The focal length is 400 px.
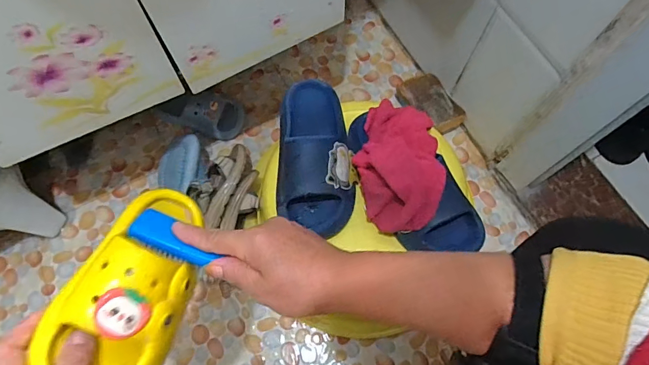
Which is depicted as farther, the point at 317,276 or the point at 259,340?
the point at 259,340

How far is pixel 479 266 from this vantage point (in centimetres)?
28.2

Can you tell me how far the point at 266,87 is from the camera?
3.020ft

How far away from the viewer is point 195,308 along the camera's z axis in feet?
2.43

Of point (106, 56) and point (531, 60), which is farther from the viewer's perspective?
point (531, 60)

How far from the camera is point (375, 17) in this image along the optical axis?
0.97 metres

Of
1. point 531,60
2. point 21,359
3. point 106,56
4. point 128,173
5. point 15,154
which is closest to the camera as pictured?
point 21,359

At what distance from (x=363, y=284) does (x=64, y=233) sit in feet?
2.40

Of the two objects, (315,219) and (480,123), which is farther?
(480,123)

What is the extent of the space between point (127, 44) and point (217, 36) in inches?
4.42

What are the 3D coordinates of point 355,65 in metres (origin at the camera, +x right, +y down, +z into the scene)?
(0.072, -0.270, 0.931)

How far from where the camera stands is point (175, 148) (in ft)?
2.55

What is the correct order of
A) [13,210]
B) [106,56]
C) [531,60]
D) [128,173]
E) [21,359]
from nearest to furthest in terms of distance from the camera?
[21,359]
[106,56]
[531,60]
[13,210]
[128,173]

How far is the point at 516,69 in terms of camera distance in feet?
2.13

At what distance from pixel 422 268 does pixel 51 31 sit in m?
0.45

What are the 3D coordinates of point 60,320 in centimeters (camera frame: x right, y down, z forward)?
(-18.8, 9.9, 28.8)

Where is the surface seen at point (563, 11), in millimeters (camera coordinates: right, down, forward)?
(322, -230, 544)

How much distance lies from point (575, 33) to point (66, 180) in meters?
0.96

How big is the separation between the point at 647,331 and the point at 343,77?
0.78 meters

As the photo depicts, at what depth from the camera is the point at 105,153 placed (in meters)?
0.87

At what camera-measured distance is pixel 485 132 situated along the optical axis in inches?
31.58

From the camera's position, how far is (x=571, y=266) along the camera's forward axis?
274 millimetres

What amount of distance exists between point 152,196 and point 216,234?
10.3 cm
